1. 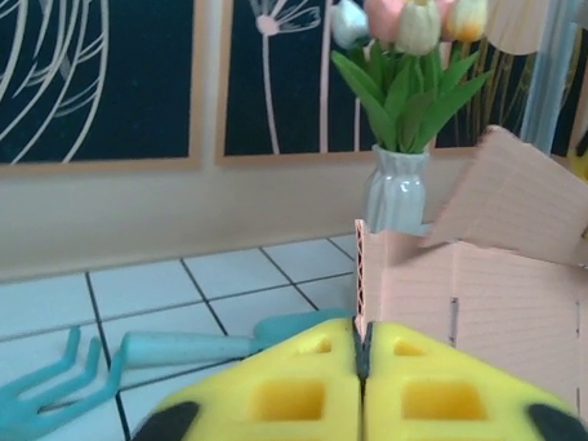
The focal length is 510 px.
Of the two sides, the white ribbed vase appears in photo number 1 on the right.
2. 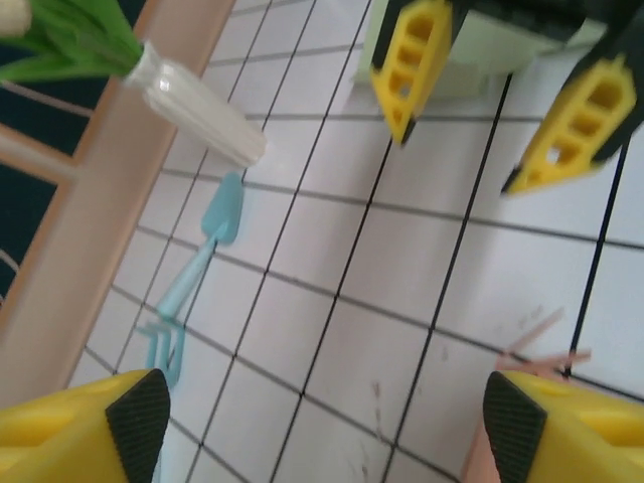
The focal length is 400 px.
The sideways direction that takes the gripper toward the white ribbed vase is left.
